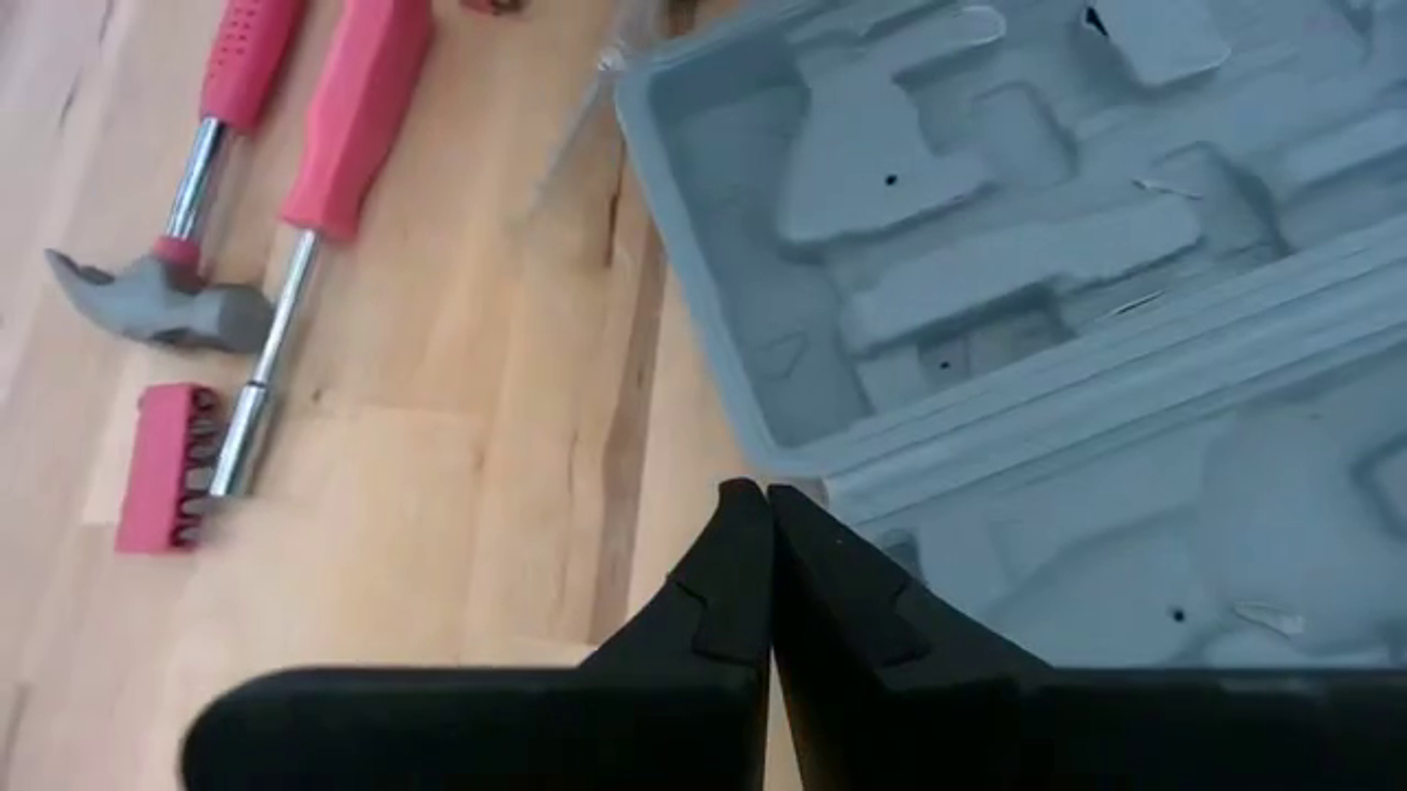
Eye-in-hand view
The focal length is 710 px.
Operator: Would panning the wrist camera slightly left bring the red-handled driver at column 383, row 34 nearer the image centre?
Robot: Yes.
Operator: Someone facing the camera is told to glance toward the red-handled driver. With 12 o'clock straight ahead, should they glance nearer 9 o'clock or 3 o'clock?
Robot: 3 o'clock.
